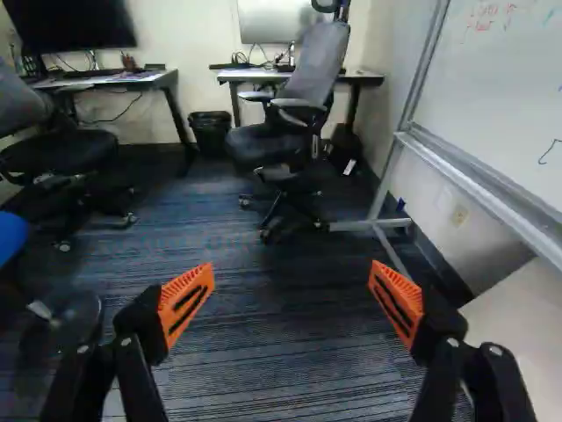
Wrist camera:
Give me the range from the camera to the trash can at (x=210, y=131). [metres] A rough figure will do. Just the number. 2.0
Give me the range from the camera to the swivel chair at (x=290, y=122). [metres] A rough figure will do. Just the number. 1.3
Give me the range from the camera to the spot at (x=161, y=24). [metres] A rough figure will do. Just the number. 1.6
